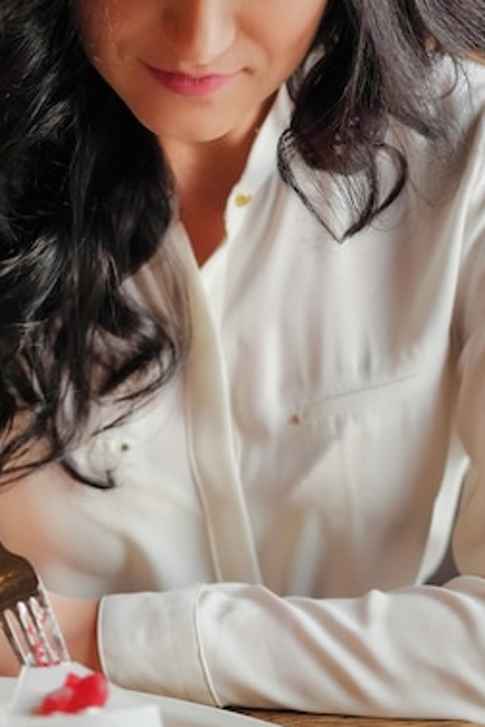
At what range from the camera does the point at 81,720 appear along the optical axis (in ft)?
2.75

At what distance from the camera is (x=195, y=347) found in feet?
4.51

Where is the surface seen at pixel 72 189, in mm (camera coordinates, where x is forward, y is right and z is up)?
(1356, -140, 143)

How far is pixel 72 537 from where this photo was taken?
1.38 m

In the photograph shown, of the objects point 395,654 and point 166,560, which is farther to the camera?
point 166,560

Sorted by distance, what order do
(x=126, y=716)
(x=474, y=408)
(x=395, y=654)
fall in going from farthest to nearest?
(x=474, y=408)
(x=395, y=654)
(x=126, y=716)

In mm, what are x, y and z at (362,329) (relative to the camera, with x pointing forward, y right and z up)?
(1395, 101, 28)

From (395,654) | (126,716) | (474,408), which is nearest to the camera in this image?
(126,716)

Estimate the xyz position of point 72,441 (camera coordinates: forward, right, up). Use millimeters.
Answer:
(1363, -140, -64)

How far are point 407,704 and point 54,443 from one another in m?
0.40

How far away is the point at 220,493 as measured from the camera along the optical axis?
54.4 inches

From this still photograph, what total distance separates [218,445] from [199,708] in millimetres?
402

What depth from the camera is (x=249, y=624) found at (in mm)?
1139

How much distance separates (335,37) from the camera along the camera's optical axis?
1.32 m

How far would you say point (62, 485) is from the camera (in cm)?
138

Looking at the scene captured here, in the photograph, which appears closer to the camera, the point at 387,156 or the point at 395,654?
the point at 395,654

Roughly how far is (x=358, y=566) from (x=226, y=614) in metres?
0.30

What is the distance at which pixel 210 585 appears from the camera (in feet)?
3.86

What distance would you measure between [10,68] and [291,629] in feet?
1.61

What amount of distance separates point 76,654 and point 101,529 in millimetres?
261

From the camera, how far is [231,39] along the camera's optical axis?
1.16 metres

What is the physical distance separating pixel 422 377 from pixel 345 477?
0.11 meters

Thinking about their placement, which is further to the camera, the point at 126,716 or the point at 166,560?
the point at 166,560
